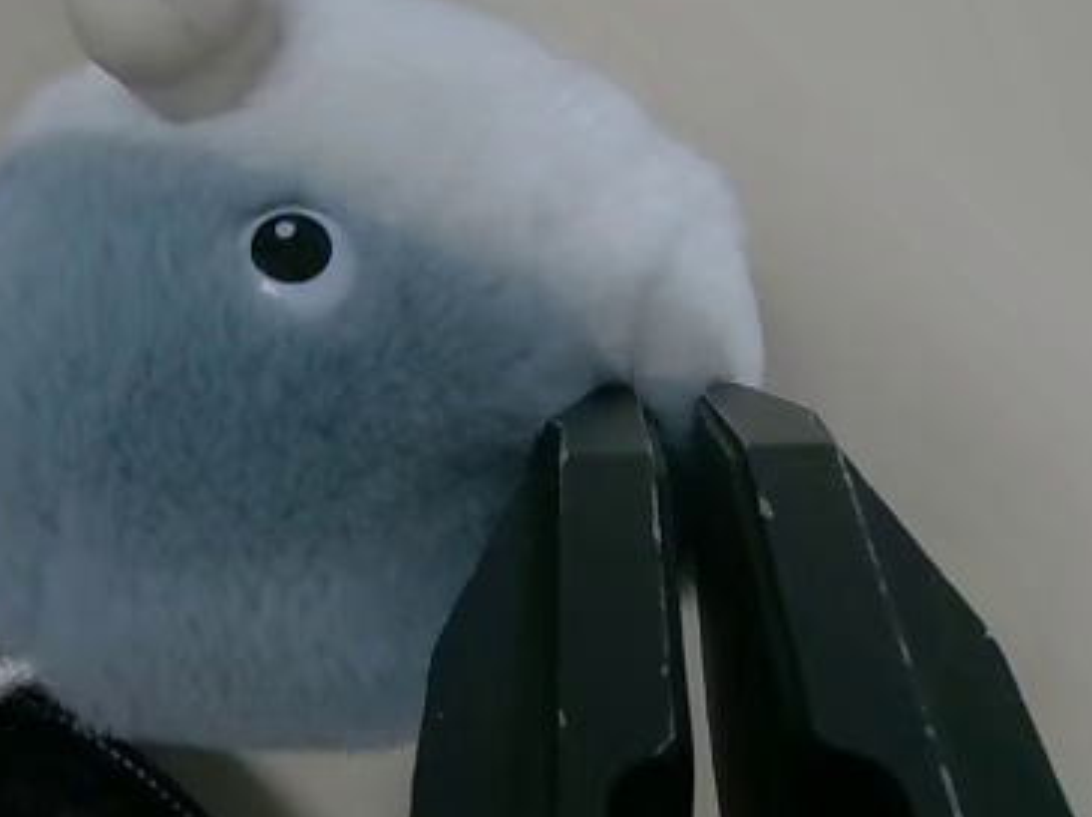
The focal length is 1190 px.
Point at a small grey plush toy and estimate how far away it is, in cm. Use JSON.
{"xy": [270, 480], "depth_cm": 9.7}
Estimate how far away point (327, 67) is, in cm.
10.3
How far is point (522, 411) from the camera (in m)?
0.09
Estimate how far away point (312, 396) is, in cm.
9.7
